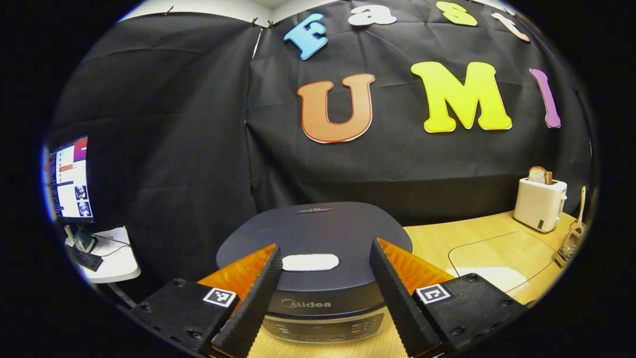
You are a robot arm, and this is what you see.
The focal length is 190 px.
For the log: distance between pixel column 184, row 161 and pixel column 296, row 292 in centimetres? distance from pixel column 184, row 161 to pixel column 296, row 292 is roughly 74.1 cm
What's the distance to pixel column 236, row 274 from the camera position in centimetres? Looking through the camera, pixel column 236, row 274 is about 9.7 cm away.
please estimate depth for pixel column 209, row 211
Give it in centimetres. The photo places pixel column 209, row 211 at a depth of 66.8 cm.
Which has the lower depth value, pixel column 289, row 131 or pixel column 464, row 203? Between pixel column 289, row 131 and pixel column 464, row 203, the one more in the foreground is pixel column 464, row 203.
